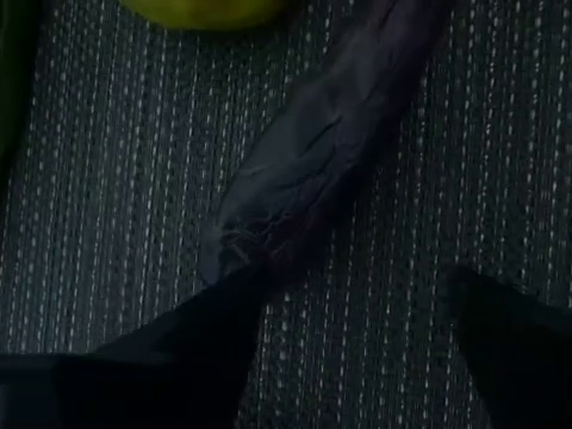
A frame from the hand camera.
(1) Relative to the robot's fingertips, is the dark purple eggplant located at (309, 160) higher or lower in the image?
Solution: higher
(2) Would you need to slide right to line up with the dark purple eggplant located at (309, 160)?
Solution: no
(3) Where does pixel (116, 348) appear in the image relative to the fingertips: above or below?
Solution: below
